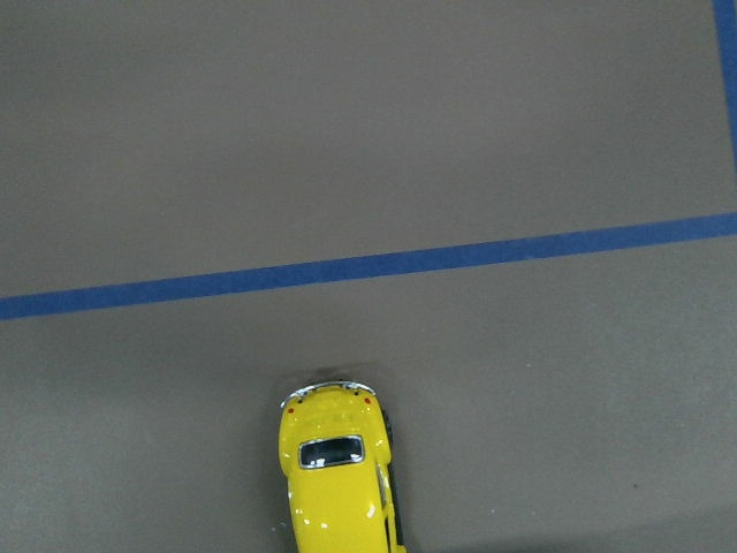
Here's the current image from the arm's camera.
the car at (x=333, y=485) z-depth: 20.4cm.
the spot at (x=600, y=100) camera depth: 23.9cm.
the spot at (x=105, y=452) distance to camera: 24.1cm.
